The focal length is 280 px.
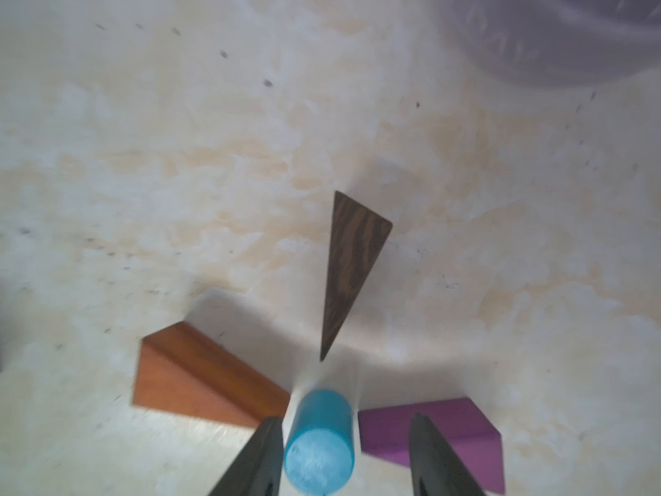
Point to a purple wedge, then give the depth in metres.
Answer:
(450,429), 0.117 metres

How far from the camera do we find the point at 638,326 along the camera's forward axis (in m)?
0.13

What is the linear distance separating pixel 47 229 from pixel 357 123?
0.500ft

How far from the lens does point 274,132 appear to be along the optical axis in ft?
0.44

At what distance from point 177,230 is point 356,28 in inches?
4.72

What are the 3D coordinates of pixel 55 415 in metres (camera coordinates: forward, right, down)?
(0.142, -0.135, 0.077)

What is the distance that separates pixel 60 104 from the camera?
13.8 centimetres

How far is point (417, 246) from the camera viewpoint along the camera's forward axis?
131 millimetres

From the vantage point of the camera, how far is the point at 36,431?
0.14 m

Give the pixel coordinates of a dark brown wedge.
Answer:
[352,266]

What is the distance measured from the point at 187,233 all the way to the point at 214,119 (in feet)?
0.17

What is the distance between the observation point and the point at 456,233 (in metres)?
0.13

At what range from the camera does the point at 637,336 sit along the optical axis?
0.13 meters

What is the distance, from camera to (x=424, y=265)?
131mm

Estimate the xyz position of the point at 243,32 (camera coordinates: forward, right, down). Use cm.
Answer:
(13.3, -3.8, -9.0)

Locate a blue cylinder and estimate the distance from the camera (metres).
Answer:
(319,442), 0.105 metres

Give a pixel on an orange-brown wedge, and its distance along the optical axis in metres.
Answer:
(202,382), 0.113 metres

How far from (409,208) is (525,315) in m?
0.08
